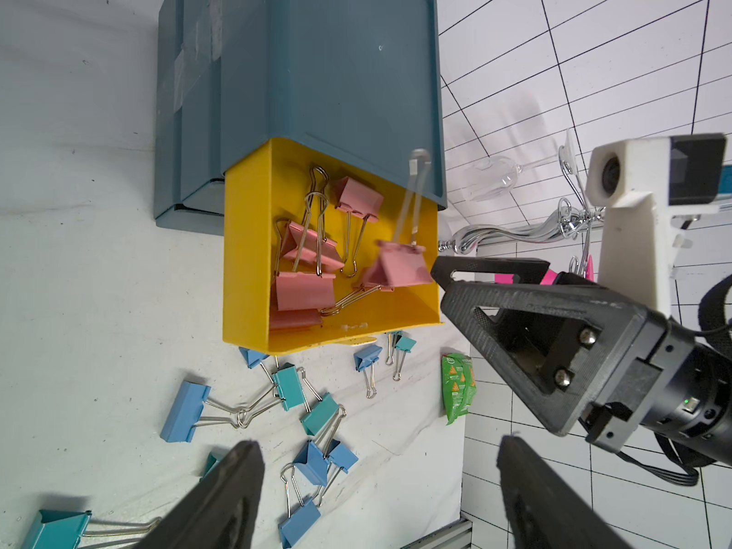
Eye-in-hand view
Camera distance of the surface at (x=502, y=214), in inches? Its depth is about 34.3 in.
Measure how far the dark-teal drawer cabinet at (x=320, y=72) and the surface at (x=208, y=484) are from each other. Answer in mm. It comes to 198 mm.
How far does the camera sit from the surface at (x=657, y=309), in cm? 12.3 cm or so.
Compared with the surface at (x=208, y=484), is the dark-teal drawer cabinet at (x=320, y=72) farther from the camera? Yes.
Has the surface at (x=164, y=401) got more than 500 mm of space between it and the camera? No.
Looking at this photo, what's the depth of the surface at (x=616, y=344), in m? Around 0.124 m.
